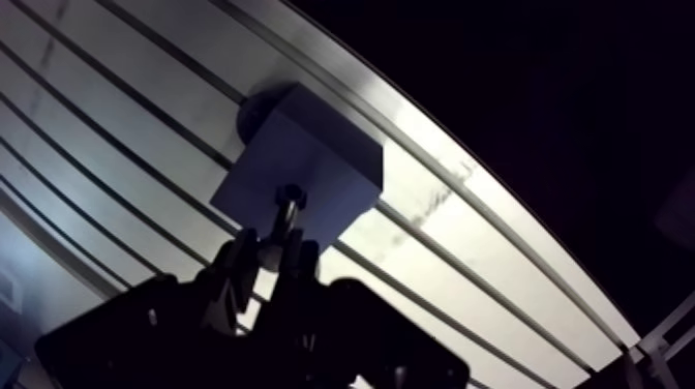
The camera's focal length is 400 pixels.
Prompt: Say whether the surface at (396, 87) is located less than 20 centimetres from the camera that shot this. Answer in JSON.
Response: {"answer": false}

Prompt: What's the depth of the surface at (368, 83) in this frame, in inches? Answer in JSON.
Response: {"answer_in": 10.1}

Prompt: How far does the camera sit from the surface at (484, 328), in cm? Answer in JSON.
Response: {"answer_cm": 35.5}

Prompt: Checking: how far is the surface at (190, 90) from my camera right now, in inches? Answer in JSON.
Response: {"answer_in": 10.6}

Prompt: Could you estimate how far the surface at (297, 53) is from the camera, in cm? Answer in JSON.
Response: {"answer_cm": 25.7}

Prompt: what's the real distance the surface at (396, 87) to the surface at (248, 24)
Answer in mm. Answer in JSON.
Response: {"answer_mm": 112}

